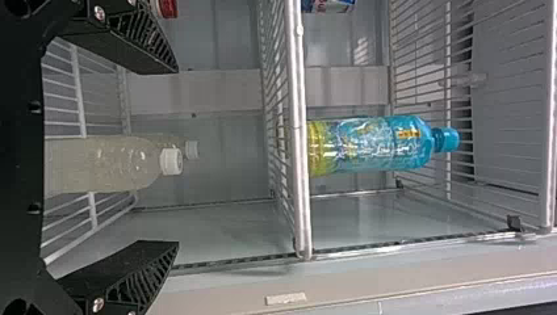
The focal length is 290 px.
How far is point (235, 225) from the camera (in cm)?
44.6
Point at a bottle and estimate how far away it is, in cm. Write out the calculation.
Location: (363, 143)
Edge pixels: (381, 117), (385, 169)
Size in pixels = sqrt((385 - 381)^2 + (169 - 117)^2) = 52 px
Physical size: about 6.1 cm
Depth = focal length * physical size / size in pixels = 290 * 6.1 / 52 = 34.0 cm
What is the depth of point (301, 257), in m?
0.31
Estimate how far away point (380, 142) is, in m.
0.32
